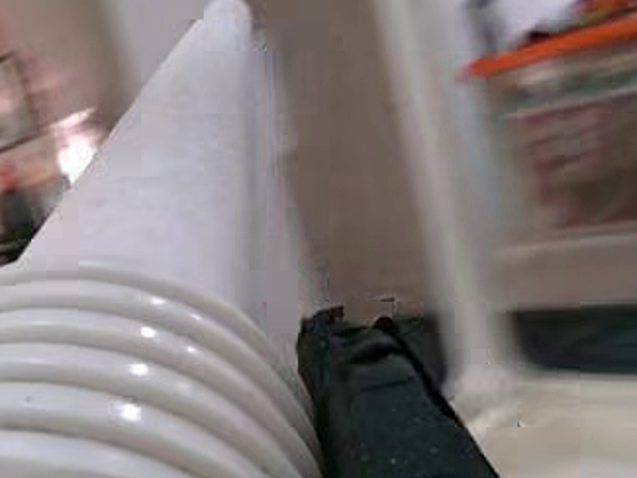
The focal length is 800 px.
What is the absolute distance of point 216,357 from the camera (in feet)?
0.22

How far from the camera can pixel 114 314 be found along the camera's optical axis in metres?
0.07

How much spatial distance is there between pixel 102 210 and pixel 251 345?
0.03 metres

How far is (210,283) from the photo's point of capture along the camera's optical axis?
84mm

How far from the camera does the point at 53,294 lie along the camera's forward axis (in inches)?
2.63

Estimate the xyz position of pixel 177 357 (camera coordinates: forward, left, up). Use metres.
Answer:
(0.064, 0.012, -0.010)

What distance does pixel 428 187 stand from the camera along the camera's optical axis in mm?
553

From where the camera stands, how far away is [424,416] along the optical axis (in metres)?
0.07

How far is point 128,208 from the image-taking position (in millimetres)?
91

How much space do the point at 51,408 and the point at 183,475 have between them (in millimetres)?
11

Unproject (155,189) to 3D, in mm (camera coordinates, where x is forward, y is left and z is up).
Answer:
(98, 20, 6)

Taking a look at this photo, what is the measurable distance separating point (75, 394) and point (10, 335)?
1.0 cm

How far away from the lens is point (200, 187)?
0.10 metres

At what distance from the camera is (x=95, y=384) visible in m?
0.06

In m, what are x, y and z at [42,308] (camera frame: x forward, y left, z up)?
(0.067, 0.024, -0.006)
